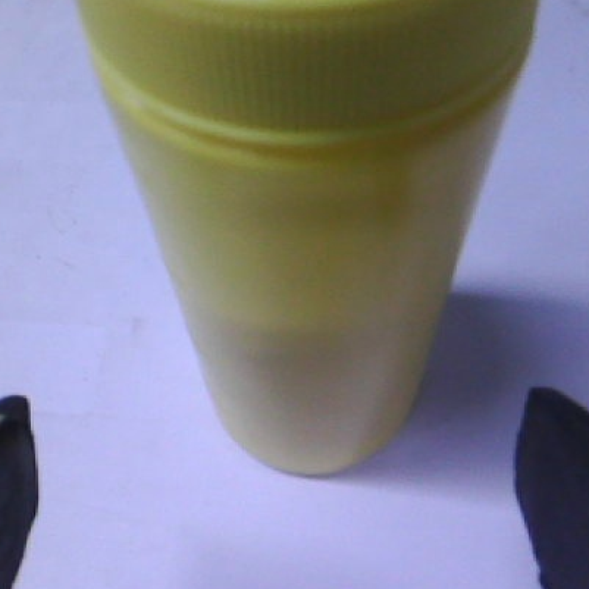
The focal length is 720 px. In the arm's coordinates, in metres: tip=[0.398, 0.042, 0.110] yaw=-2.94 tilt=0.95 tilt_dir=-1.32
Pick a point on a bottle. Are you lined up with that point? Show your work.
Bottle: pixel (309, 71)
Spot straight below the gripper: (327, 573)
Error right in the image ≈ 0.007 m (measured parallel to the ground, though from here the point appears left of the landing spot)
Error up in the image ≈ 0.030 m
Image right, in the arm's axes = (cos(yaw), sin(yaw)) = (cos(-2.94), sin(-2.94)) = (-0.980, -0.200)
Image up, in the arm's axes = (-sin(yaw), cos(yaw)) = (0.200, -0.980)
Move = error right × image right + error up × image up = 0.007 × (-0.980, -0.200) + 0.030 × (0.200, -0.980) = (-0.001, -0.031) m
New position = tip + move = (0.398, 0.042) + (-0.001, -0.031) = (0.397, 0.011) m
Length of the move = √((-0.001)² + (-0.031)²) = 0.031 m
Lined up (within 0.02 m)? 0.031 ≥ 0.02, so no
